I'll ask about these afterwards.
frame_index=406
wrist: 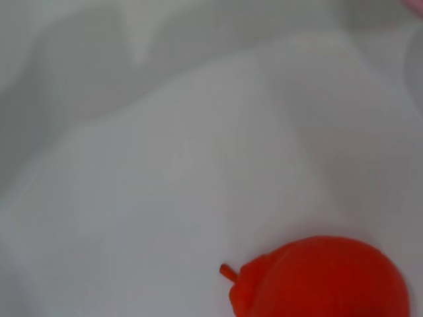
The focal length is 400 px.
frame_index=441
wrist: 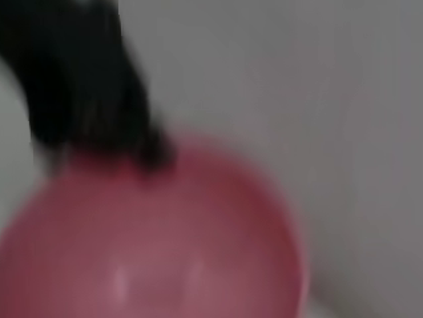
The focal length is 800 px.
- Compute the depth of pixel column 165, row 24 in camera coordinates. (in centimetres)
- 60.9 centimeters
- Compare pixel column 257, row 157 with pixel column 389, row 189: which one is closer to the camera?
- Pixel column 389, row 189
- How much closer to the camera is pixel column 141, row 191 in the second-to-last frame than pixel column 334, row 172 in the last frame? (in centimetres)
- 26.5 centimeters
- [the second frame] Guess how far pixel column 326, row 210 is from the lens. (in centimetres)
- 55.8 centimeters
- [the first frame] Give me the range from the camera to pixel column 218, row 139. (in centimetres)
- 27.1 centimeters
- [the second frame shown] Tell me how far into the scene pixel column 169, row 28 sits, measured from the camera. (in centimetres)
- 60.7 centimeters
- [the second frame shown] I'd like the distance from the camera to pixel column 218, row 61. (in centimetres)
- 58.0 centimeters
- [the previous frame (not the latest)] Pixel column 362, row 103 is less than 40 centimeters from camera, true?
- Yep
